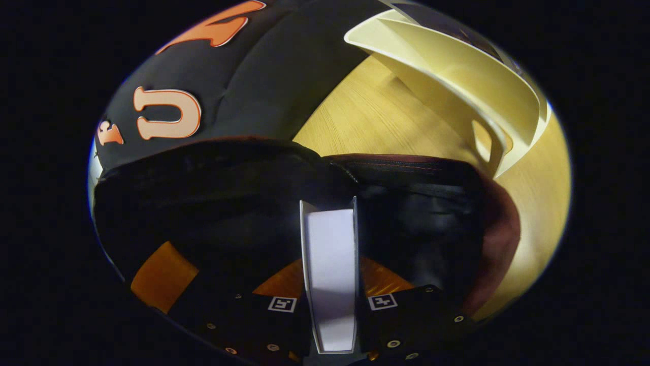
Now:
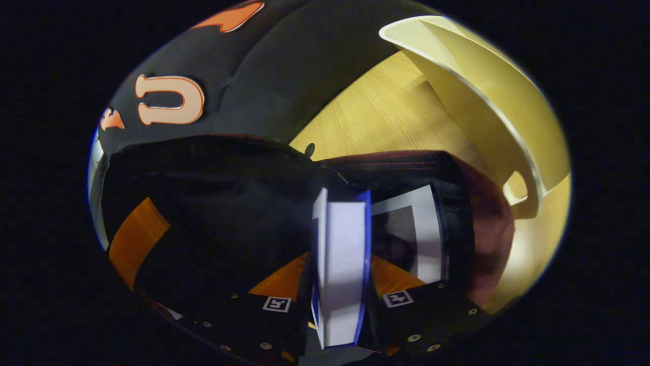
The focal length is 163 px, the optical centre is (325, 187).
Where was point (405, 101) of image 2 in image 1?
[383, 96]
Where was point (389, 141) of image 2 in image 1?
[373, 133]
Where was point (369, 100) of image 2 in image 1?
[352, 100]
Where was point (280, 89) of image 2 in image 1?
[270, 98]
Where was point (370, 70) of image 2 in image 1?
[350, 74]
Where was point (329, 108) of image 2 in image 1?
[317, 113]
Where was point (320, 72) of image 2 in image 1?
[305, 80]
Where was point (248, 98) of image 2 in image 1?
[241, 109]
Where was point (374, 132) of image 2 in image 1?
[359, 127]
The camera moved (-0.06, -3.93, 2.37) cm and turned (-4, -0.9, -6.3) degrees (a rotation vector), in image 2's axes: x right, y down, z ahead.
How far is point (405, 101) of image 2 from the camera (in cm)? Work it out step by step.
Same point in image 1: (383, 96)
Lens distortion: too large to triangulate
Estimated depth: about 25.2 cm
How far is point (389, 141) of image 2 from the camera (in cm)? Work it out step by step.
Same point in image 1: (373, 133)
Lens distortion: too large to triangulate
Estimated depth: about 27.6 cm
